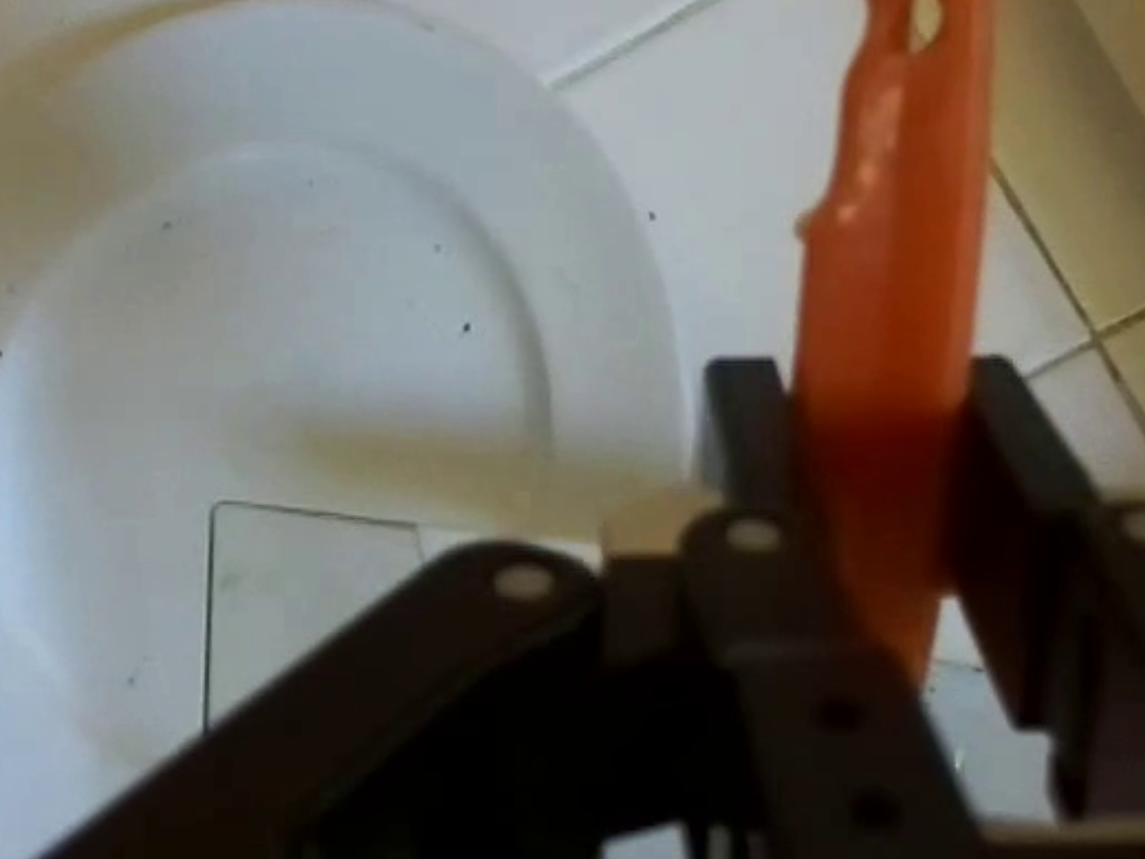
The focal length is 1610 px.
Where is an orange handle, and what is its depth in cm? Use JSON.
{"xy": [903, 98], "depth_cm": 15.8}
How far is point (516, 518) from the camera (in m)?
0.347
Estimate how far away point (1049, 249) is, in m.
0.336
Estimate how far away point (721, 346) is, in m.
0.353
